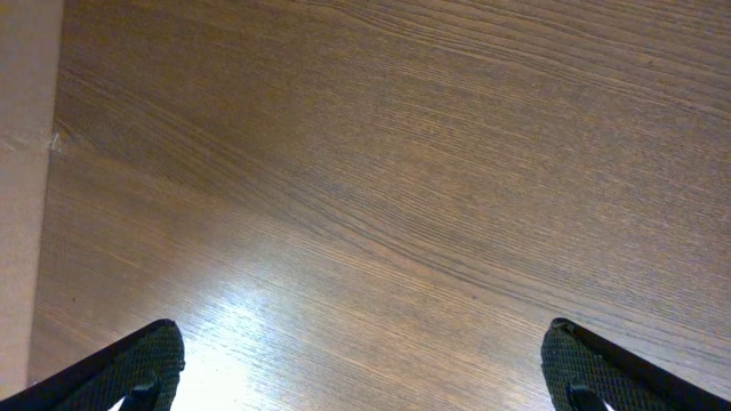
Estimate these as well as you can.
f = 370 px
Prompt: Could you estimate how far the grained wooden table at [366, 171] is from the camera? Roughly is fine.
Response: The camera is 12 inches from the grained wooden table at [366, 171].

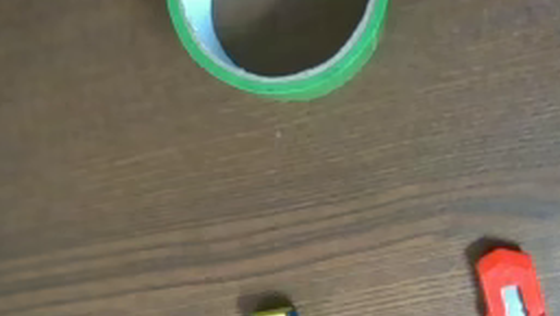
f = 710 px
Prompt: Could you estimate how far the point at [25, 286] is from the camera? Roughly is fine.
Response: The camera is 14 inches from the point at [25, 286].

